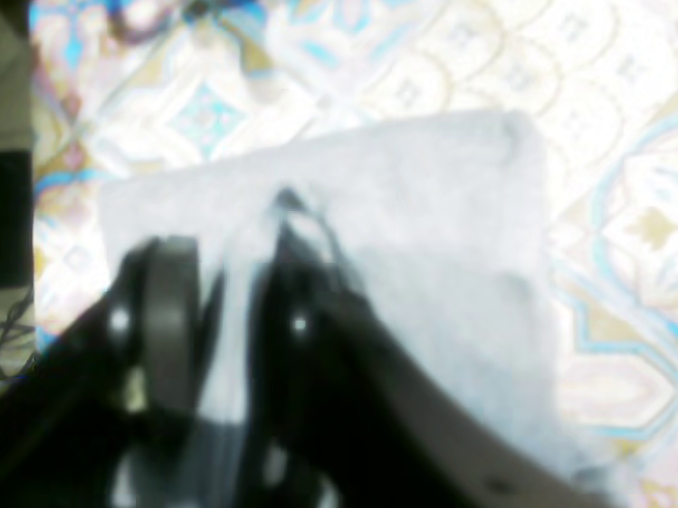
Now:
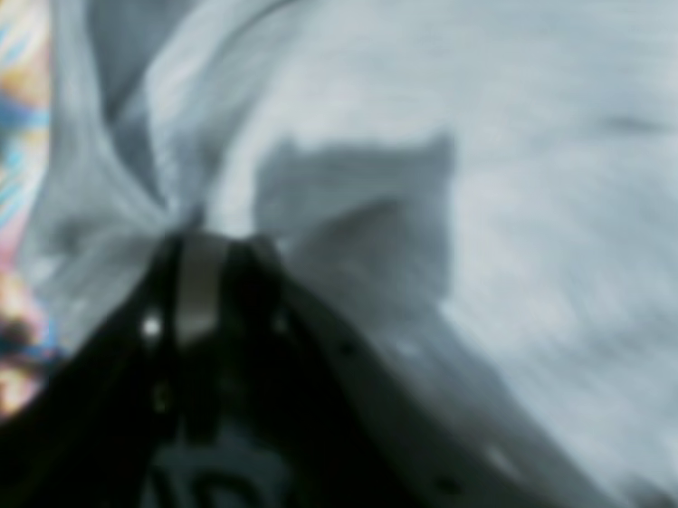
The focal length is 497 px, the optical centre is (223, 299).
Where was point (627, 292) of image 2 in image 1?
[511, 431]
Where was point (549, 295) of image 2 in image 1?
hidden
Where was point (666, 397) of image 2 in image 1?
out of view
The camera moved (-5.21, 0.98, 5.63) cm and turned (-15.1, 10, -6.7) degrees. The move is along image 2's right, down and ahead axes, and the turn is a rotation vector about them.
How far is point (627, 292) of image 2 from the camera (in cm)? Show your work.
Match in image 1: (511, 431)
Lens distortion: small
Without the rotation = (511, 431) rotated by (15.1, -10, 6.7) degrees = (388, 316)
Shift in x = 388 - 627 = -239 px
Pixels from centre = 388 - 223 = 165 px
Depth = (focal length * move right - pixels from centre * move ahead) / shift = (497 * (-5.21) - 165 * 5.63) / (-239) = (-2589.37 - 928.95) / (-239) = -3518.32 / (-239) = 14.7 cm
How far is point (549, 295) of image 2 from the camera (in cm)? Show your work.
Match in image 1: hidden, so can't triangulate
Depth by eye: about 14.7 cm
